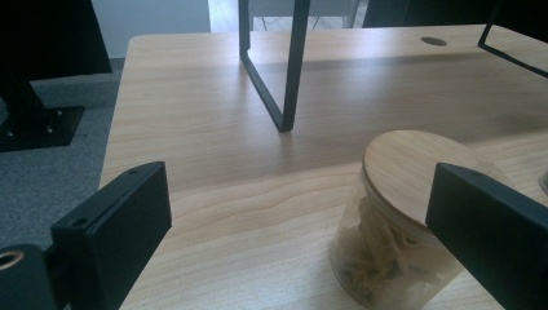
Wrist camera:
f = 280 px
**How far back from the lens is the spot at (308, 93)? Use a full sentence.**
The distance from the camera to the spot at (308, 93) is 34.9 cm.

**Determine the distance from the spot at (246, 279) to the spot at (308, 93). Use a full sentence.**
Measured point to point, the spot at (246, 279) and the spot at (308, 93) are 24.2 cm apart.

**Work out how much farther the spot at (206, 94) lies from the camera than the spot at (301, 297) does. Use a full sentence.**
The difference in camera distance, the spot at (206, 94) minus the spot at (301, 297), is 16.4 cm.

